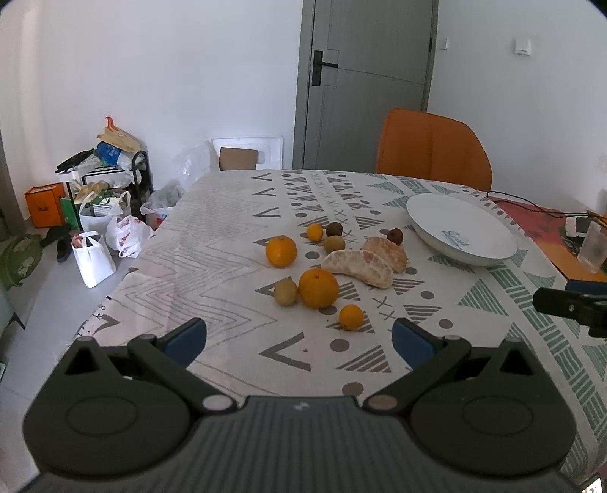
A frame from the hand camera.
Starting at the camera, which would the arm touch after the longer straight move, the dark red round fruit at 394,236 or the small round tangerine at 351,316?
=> the dark red round fruit
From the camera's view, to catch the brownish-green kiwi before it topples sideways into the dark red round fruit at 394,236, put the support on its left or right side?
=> right
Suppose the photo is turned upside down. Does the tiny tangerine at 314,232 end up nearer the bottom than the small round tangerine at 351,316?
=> yes
